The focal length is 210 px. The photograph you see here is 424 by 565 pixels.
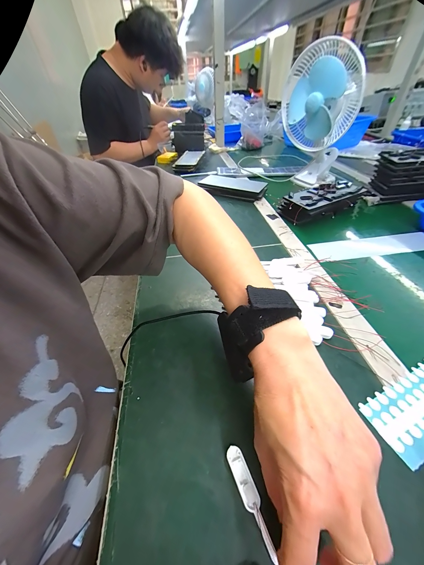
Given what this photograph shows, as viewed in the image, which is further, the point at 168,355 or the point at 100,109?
the point at 100,109

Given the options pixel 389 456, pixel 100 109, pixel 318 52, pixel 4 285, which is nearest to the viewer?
pixel 4 285

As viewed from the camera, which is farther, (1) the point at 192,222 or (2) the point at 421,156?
(2) the point at 421,156

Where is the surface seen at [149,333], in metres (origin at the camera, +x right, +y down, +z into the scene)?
(-0.091, 0.074, 0.309)

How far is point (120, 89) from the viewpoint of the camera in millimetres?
974

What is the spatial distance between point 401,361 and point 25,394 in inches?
15.79

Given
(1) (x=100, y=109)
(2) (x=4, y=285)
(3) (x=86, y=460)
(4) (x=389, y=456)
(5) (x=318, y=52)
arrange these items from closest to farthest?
(2) (x=4, y=285), (4) (x=389, y=456), (3) (x=86, y=460), (5) (x=318, y=52), (1) (x=100, y=109)

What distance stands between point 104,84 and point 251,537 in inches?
53.72

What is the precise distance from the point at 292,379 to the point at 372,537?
0.089 metres

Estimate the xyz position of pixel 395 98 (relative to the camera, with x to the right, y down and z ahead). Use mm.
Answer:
(907, -908, 1049)

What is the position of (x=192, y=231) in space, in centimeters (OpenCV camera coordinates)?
(-2.2, -5.6, 23.1)

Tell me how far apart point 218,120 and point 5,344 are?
112.8 centimetres

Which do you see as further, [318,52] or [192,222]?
[318,52]

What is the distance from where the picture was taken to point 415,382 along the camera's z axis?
9.65 inches

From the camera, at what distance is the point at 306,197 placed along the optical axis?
493 mm

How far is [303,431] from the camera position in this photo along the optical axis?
14.1 centimetres

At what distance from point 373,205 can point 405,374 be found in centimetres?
49.5

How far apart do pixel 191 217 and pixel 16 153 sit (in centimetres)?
14.7

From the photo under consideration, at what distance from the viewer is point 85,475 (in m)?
0.239

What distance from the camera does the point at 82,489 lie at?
0.232 m

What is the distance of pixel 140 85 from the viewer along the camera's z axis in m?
0.993

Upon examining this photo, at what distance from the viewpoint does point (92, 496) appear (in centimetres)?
23.4

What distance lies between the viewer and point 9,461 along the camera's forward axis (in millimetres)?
169
